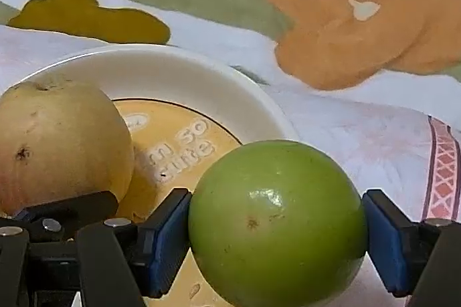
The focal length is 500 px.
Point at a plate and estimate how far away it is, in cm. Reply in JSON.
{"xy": [186, 108], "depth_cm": 27.4}
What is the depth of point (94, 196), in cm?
19.0
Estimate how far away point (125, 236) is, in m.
0.100
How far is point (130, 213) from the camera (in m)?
0.235
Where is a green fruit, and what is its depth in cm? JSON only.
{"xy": [275, 214], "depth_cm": 11.1}
